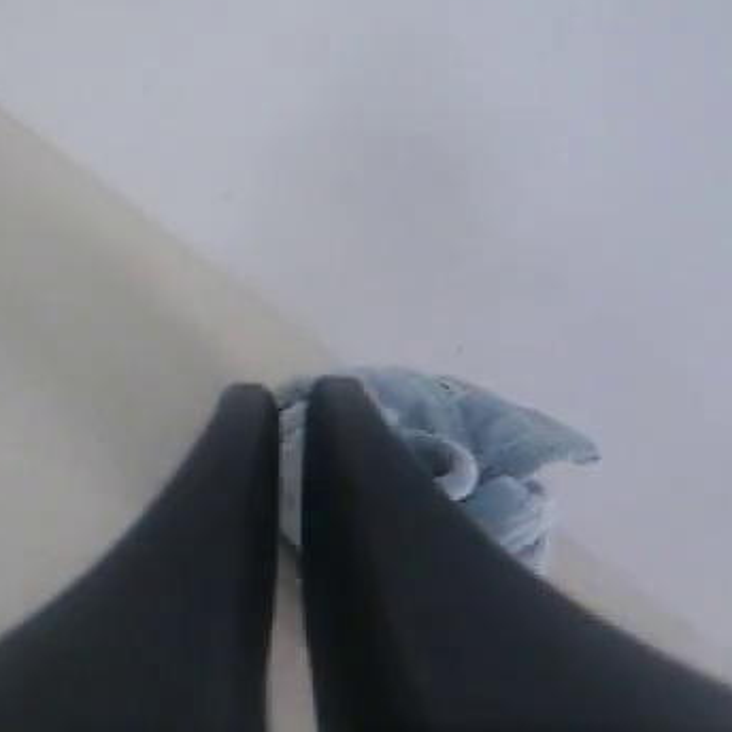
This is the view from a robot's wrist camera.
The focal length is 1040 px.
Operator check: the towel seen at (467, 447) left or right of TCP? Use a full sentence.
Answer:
Aligning the TCP with the towel seen at (467, 447) requires a shift to the right.
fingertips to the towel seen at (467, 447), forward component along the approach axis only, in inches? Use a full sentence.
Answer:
Looking down the gripper's axis, the fingertips are behind the towel seen at (467, 447) by 14.7 in.
